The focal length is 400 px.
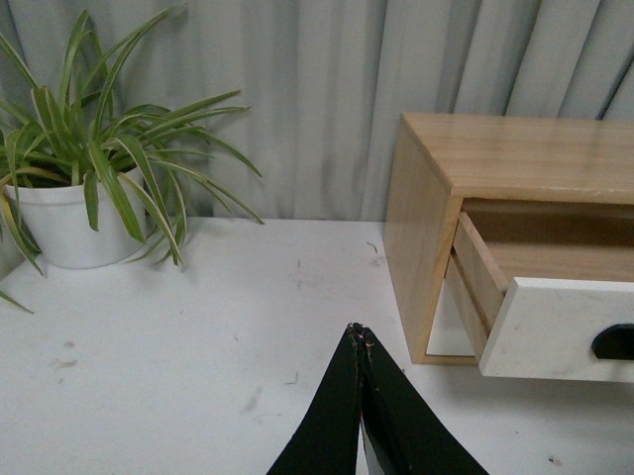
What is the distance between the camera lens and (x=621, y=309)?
0.226 meters

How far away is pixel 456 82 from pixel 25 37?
59.1 cm

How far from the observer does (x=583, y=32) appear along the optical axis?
0.508 m

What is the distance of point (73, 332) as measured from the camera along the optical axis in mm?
443

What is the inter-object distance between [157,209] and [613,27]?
0.627 m

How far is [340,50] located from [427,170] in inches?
9.93

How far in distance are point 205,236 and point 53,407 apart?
328 millimetres

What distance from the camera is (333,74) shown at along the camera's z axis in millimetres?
556

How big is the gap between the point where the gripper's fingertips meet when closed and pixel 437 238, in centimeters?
26.8

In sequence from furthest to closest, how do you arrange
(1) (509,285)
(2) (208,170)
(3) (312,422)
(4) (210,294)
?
(2) (208,170) > (4) (210,294) > (1) (509,285) > (3) (312,422)

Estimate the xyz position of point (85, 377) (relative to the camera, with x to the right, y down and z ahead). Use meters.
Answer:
(-0.232, 0.135, 0.394)

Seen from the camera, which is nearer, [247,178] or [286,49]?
[286,49]

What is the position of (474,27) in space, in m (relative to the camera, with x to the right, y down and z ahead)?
(0.209, -0.288, 0.522)

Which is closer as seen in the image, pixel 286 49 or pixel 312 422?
pixel 312 422

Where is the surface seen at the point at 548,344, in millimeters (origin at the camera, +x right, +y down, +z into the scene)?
(142, 63, 241)

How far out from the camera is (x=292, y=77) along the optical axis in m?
0.569

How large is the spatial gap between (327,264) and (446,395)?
10.08 inches

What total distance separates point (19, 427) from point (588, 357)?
45.4cm

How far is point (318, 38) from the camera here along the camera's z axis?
0.527 m

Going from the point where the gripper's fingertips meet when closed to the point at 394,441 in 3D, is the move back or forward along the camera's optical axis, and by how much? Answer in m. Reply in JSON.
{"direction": "back", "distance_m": 0.037}

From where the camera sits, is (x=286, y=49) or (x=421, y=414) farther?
(x=286, y=49)

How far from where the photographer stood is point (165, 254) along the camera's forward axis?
565mm

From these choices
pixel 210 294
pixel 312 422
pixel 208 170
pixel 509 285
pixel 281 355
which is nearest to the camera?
pixel 312 422

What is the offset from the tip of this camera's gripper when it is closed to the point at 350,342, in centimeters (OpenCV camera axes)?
(-0.1, 0.1, -1.3)

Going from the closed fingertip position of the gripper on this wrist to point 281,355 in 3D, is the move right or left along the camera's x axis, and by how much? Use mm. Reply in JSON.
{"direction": "left", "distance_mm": 47}

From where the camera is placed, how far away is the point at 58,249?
0.514m

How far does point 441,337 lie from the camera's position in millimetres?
401
